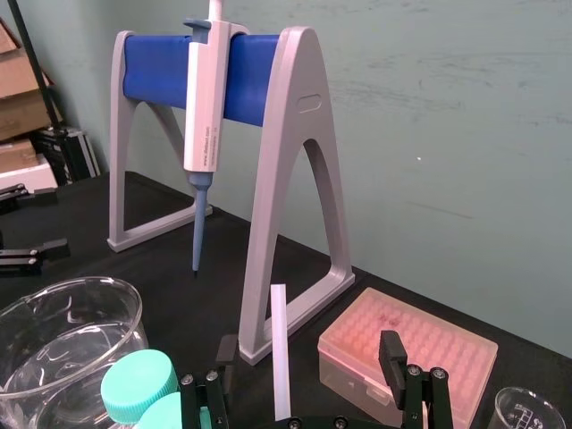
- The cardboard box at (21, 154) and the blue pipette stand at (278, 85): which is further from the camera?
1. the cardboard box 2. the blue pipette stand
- 1.
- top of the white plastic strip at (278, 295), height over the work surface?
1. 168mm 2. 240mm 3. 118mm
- 1.
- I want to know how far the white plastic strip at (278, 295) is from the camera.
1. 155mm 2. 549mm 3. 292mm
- 1.
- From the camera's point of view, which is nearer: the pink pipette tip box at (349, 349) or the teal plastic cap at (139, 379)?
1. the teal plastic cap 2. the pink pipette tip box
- 1.
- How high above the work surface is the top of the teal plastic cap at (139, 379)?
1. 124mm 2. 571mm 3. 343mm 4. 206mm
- 1.
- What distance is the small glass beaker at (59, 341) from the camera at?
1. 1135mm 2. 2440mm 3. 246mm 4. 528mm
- 3.
